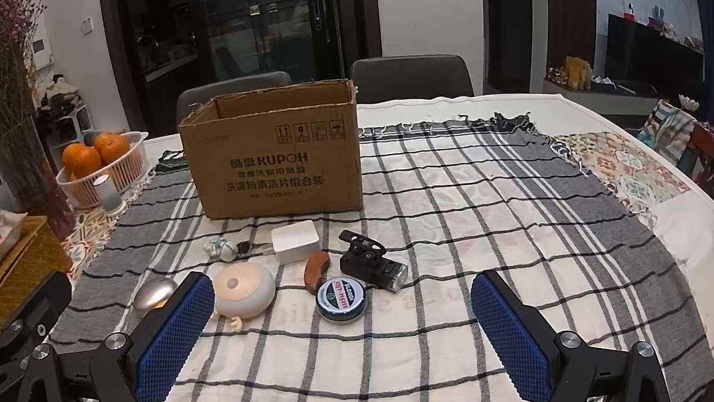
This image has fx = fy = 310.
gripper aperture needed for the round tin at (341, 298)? approx. 48mm
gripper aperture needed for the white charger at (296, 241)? approx. 56mm
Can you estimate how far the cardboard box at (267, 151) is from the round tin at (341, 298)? approx. 199mm
